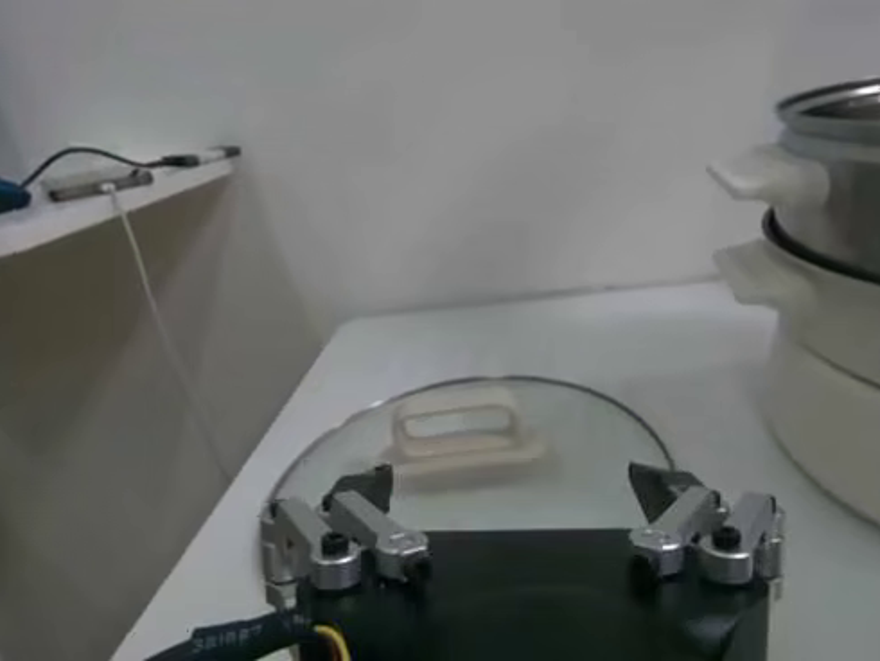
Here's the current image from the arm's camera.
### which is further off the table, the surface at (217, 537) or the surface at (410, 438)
The surface at (410, 438)

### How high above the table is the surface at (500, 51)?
27 centimetres

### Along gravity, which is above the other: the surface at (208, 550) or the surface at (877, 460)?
The surface at (877, 460)

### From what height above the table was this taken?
26 centimetres

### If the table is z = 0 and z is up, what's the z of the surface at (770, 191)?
19 centimetres

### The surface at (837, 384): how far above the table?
8 centimetres

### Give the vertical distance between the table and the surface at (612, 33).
28 centimetres

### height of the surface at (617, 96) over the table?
21 centimetres

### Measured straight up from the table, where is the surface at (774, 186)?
19 centimetres

